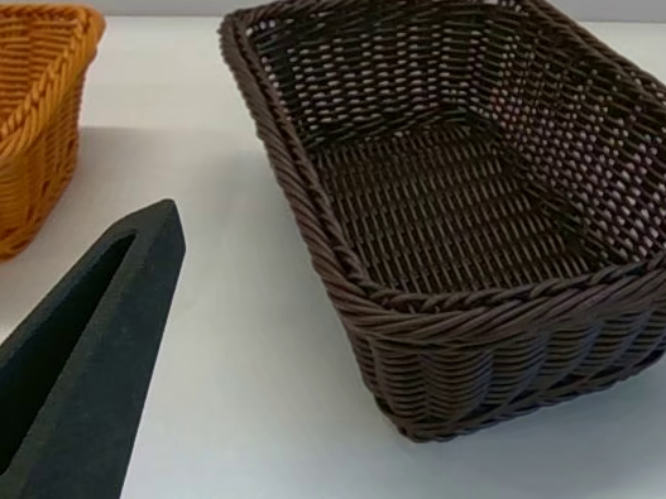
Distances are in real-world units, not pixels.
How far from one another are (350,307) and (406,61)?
0.292 meters

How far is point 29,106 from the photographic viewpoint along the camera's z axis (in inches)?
17.29

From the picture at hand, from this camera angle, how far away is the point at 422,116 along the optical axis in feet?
1.796

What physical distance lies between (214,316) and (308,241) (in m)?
0.130

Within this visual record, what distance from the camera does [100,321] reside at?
99 millimetres

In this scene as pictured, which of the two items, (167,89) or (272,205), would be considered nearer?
(272,205)

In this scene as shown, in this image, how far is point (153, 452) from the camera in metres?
0.353

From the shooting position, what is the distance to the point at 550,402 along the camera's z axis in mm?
348

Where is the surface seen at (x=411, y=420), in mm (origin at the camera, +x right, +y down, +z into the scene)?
(33, 70, 332)

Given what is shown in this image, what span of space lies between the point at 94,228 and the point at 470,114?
249 mm

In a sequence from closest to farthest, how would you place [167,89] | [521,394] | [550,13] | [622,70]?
[521,394]
[622,70]
[550,13]
[167,89]

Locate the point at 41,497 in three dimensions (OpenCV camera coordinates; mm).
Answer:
(-28, 24, 82)

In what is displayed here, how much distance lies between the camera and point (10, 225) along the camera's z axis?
17.96 inches

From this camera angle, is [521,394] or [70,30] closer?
[521,394]

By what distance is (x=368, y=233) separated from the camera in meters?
0.453

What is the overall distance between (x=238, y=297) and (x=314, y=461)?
11.5 cm

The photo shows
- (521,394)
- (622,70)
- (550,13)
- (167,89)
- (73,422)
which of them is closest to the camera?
(73,422)

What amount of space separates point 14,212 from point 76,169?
0.091 m

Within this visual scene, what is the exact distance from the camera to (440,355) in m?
0.284

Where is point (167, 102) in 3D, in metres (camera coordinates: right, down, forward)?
(-0.117, -0.105, 0.604)

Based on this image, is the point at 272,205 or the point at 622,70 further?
the point at 272,205

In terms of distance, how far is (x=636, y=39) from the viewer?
2.118ft

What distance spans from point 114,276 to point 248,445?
25.5cm
